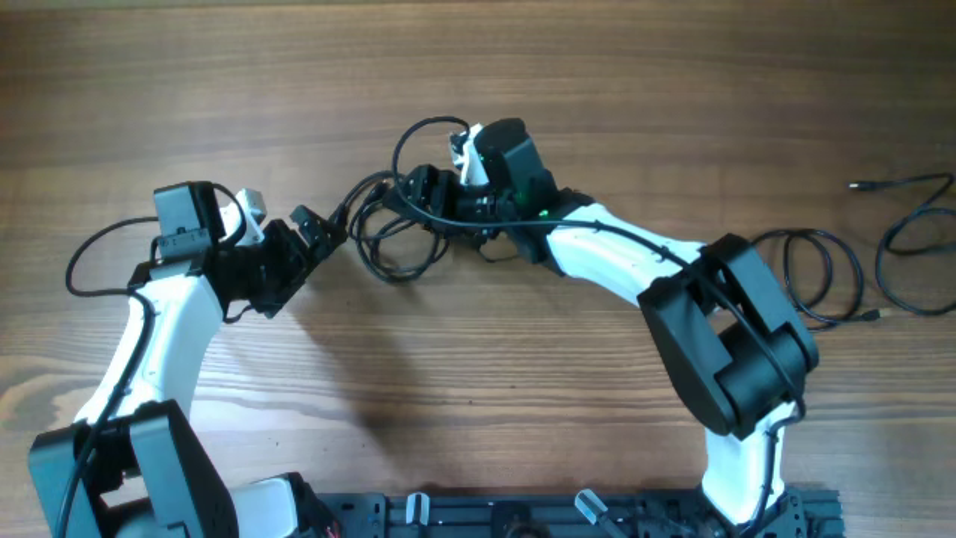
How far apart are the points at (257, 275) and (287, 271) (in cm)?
4.3
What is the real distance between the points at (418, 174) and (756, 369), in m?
0.438
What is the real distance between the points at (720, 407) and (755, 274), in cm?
10.0
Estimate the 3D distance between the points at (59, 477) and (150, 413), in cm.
6.4
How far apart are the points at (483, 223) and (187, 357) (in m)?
0.364
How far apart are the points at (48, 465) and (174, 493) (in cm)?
7.7
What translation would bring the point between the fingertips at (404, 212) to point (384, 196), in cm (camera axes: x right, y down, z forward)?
-1.9, -1.7, -4.0
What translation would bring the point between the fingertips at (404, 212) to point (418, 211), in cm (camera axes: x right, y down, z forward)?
2.7, 0.6, -9.1
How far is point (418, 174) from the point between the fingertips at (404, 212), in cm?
9.7
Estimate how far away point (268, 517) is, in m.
0.624
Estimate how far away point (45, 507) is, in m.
0.420
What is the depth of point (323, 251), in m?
0.766
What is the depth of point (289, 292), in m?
0.857
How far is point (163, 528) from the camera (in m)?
0.433
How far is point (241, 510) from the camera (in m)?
0.564
